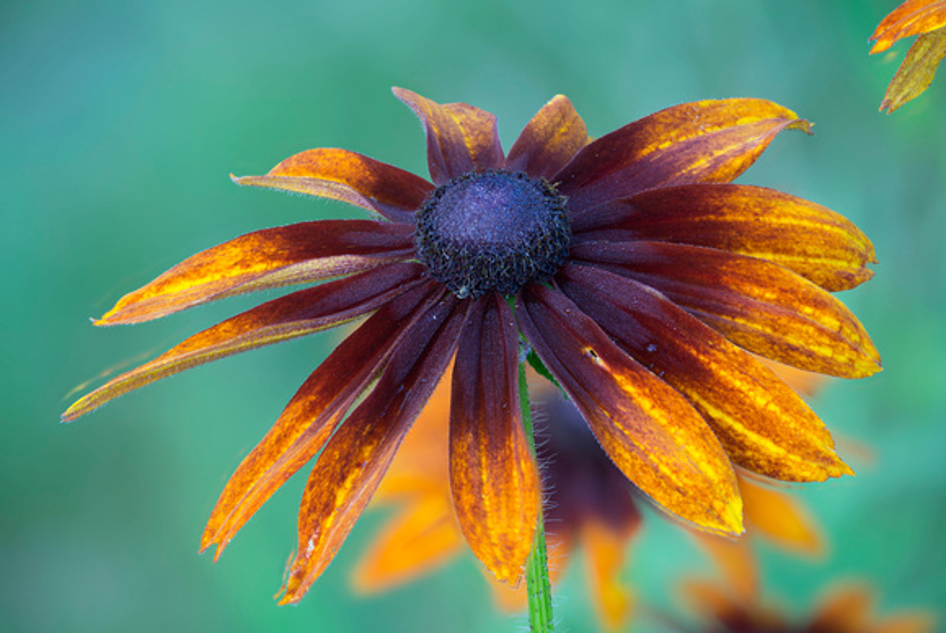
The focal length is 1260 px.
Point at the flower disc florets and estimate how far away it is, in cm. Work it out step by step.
Location: (493, 232)
Endpoints: (418, 242), (570, 224)
Span in pixels = √((570 − 418)² + (242 − 224)²) = 153 px
Actual span ≈ 1.8 cm
Depth = focal length × actual span ÷ span in pixels = 1260 × 1.8 ÷ 153 = 14.8 cm
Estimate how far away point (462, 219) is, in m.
0.148
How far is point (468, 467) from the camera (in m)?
0.130
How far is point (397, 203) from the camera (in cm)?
17.1
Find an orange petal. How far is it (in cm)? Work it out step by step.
Location: (265, 327)
Endpoints: (62, 415), (421, 268)
Span in pixels = √((421 − 62)² + (415 − 268)²) = 388 px
Actual span ≈ 4.5 cm
Depth = focal length × actual span ÷ span in pixels = 1260 × 4.5 ÷ 388 = 14.6 cm
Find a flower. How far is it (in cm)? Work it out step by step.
Location: (579, 297)
Endpoints: (64, 415), (866, 278)
Span in pixels = √((866 − 64)² + (415 − 278)²) = 814 px
Actual span ≈ 9.4 cm
Depth = focal length × actual span ÷ span in pixels = 1260 × 9.4 ÷ 814 = 14.6 cm
